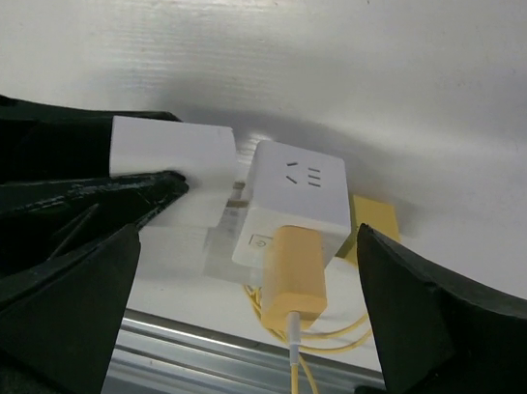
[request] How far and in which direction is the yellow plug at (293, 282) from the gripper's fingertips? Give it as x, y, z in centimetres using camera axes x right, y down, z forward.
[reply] (2.2, 2.9, 4.2)
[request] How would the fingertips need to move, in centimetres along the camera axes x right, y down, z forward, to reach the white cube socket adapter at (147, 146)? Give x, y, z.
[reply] (-4.4, -3.7, 1.7)
